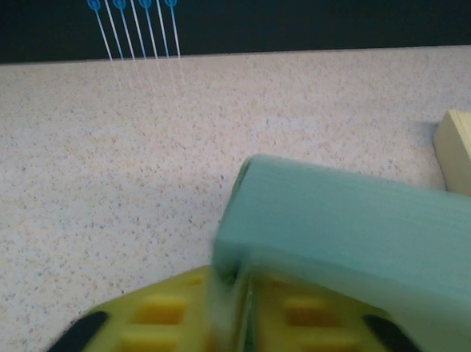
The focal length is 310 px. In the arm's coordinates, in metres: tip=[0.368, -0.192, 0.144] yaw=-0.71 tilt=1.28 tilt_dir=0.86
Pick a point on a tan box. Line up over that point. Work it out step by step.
Tan box: at (461, 140)
Spot straight below the gripper: (236, 281)
Offset right in the picture ≈ 0.196 m
Offset up in the picture ≈ 0.172 m
Picture right, in the arm's axes = (cos(yaw), sin(yaw)) = (cos(-0.71), sin(-0.71)) = (0.758, -0.652)
Picture up, in the arm's axes = (-sin(yaw), cos(yaw)) = (0.652, 0.758)
Move = offset right × picture right + offset up × picture up = 0.196 × (0.758, -0.652) + 0.172 × (0.652, 0.758) = (0.261, 0.003) m
Target = tip + move = (0.368, -0.192) + (0.261, 0.003) = (0.629, -0.189) m
Length of the move = √(0.261² + 0.003²) = 0.261 m
Lined up already (within 0.02 m)? 0.261 ≥ 0.02, so no
